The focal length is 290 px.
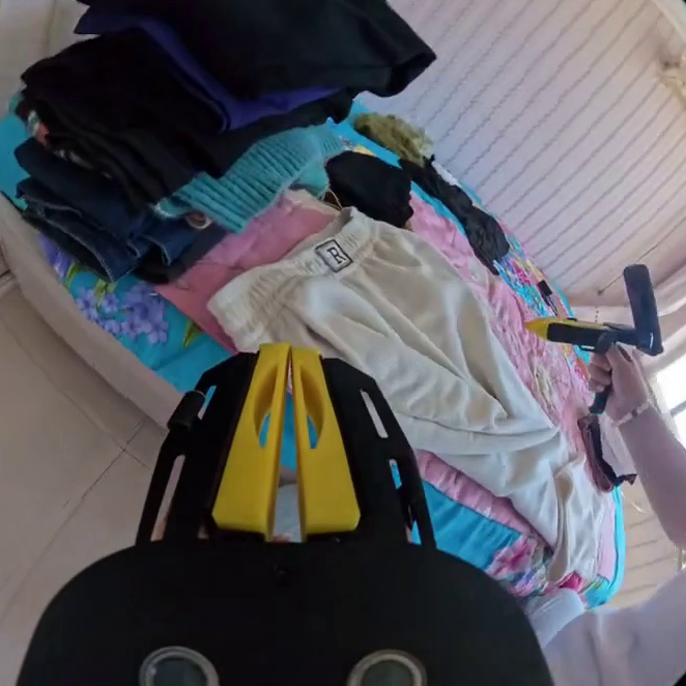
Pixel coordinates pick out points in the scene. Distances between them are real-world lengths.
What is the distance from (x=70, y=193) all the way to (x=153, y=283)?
0.138 m

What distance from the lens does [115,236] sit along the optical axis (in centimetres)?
21.4

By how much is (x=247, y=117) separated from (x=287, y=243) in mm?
218

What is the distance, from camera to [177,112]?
0.501 feet

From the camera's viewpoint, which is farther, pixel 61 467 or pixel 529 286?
pixel 529 286

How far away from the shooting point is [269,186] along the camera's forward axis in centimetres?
24.3

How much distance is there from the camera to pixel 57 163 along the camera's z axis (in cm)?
16.3

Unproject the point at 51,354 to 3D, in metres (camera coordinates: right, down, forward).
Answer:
(-0.849, 0.036, 0.574)

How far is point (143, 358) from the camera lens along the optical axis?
0.295 metres

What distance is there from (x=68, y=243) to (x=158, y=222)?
0.127 meters

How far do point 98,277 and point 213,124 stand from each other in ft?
0.700

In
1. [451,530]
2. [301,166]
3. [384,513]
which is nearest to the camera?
[384,513]

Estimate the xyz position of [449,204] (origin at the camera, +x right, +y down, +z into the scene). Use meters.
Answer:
(0.458, -0.566, 1.111)

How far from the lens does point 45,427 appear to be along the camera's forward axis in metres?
0.496

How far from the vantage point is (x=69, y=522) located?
44.1cm

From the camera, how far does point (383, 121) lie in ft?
3.894

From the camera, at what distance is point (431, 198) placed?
1.055m

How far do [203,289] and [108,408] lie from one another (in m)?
0.642

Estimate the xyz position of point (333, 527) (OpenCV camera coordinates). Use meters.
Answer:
(-0.001, 0.043, 0.060)

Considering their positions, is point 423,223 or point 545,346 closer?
point 423,223

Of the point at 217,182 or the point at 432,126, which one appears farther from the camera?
the point at 432,126

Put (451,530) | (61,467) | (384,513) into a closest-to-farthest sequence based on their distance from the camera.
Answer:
(384,513), (451,530), (61,467)

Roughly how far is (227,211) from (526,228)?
95.89 inches
